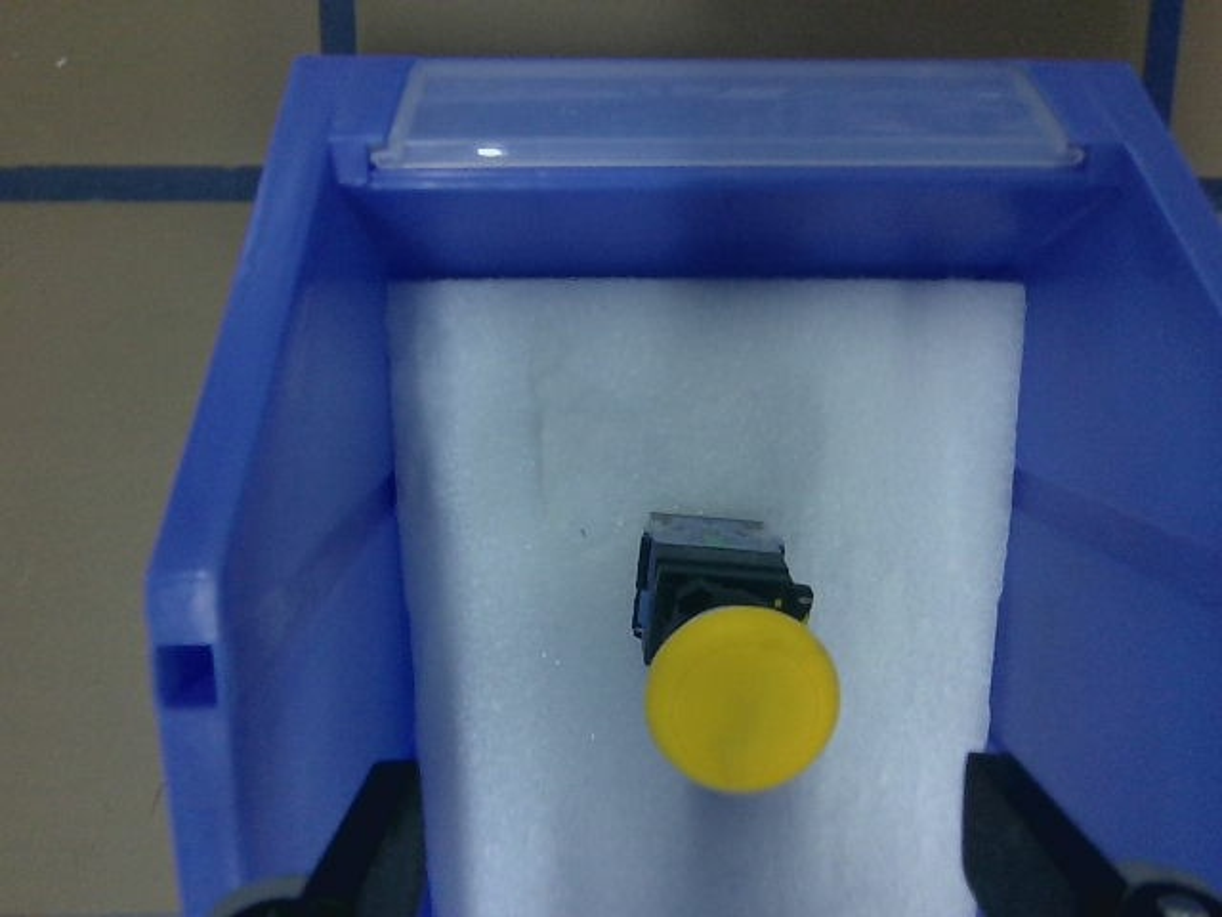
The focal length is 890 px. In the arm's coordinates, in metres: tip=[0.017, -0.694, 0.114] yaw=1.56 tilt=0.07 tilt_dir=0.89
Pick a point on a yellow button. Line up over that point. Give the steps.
Yellow button: pixel (743, 698)
Going straight down, the gripper lands at: (677, 747)
Offset right in the picture ≈ 0.013 m
Offset up in the picture ≈ 0.010 m
Picture right, in the arm's axes = (cos(yaw), sin(yaw)) = (cos(1.56), sin(1.56)) = (0.011, 1.000)
Picture up, in the arm's axes = (-sin(yaw), cos(yaw)) = (-1.000, 0.011)
Move = offset right · picture right + offset up · picture up = 0.013 · (0.011, 1.000) + 0.010 · (-1.000, 0.011) = (-0.010, 0.013) m
New position = tip + move = (0.017, -0.694) + (-0.010, 0.013) = (0.007, -0.681) m
Length of the move = √((-0.010)² + 0.013²) = 0.016 m
Lined up before the move (within 0.02 m)? 0.016 < 0.02, so yes
